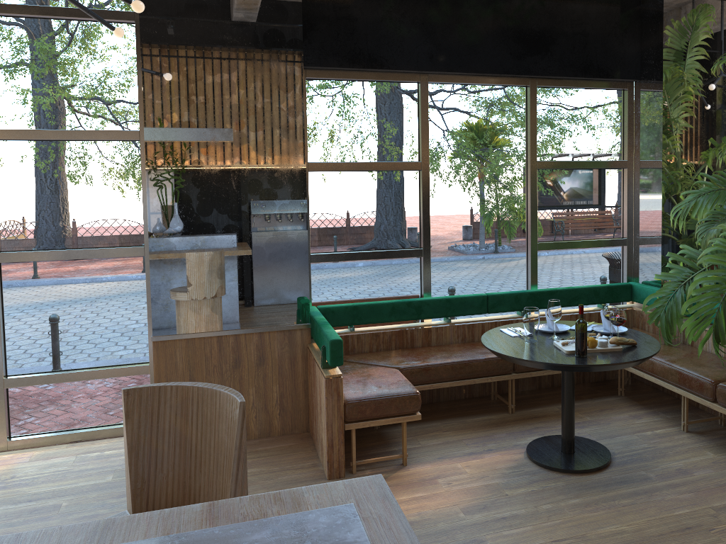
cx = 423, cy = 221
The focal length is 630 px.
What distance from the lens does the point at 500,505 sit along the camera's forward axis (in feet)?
11.2

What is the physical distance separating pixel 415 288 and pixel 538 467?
178 cm

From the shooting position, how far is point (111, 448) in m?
4.25

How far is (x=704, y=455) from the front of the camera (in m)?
3.99

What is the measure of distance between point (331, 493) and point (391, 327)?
3.46 meters

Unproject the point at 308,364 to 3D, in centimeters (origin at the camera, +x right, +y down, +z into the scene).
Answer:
(-80, 100, 440)

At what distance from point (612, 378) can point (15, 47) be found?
5.25 metres

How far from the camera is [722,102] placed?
5.44 metres

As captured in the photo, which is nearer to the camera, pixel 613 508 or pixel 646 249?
pixel 613 508

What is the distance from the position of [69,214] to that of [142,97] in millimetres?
1028

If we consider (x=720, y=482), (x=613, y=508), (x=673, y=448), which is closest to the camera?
(x=613, y=508)

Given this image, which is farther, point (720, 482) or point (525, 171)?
point (525, 171)

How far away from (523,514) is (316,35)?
137 inches

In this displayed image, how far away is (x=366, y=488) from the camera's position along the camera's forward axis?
57.8 inches

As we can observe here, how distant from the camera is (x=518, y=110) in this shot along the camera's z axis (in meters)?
5.33

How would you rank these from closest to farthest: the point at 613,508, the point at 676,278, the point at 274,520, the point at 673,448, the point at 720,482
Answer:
the point at 274,520 < the point at 613,508 < the point at 720,482 < the point at 673,448 < the point at 676,278

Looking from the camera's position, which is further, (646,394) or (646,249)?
(646,249)

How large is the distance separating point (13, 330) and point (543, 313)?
3.95 meters

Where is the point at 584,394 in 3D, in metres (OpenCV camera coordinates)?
(1.33, 1.42, 5.16)

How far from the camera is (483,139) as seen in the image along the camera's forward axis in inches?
207

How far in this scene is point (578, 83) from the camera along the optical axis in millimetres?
5430

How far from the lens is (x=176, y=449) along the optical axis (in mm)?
2036

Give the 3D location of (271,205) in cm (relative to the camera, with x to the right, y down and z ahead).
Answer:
(-104, -11, 432)
